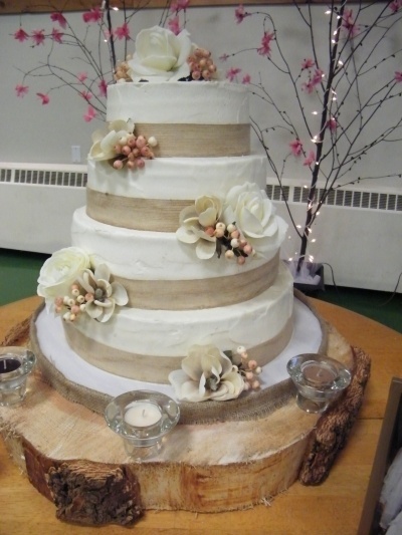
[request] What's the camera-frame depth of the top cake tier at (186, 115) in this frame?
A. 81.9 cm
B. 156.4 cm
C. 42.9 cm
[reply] A. 81.9 cm
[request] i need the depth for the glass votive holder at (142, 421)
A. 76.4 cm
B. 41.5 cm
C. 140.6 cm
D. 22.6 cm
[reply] A. 76.4 cm
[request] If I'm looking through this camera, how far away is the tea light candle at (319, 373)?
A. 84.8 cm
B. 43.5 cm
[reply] A. 84.8 cm
